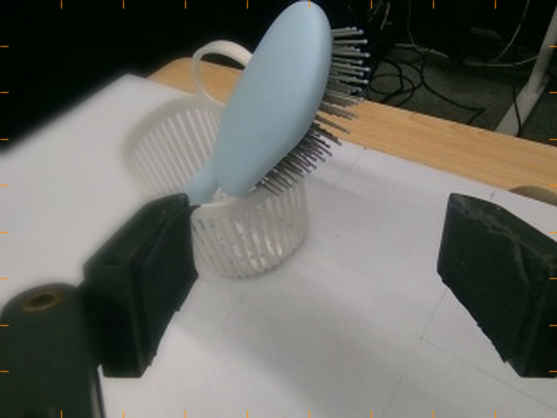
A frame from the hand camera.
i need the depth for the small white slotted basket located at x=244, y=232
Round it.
24 cm
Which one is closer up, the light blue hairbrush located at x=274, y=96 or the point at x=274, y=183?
The light blue hairbrush located at x=274, y=96
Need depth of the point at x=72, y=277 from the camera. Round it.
32 cm
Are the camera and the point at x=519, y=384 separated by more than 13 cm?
Yep
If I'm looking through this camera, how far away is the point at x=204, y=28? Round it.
140 cm
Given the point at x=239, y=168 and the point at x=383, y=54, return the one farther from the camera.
The point at x=383, y=54
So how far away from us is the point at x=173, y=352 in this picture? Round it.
26 cm
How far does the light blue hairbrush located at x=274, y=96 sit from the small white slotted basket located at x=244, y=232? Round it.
10 cm
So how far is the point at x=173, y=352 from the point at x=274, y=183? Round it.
14 cm
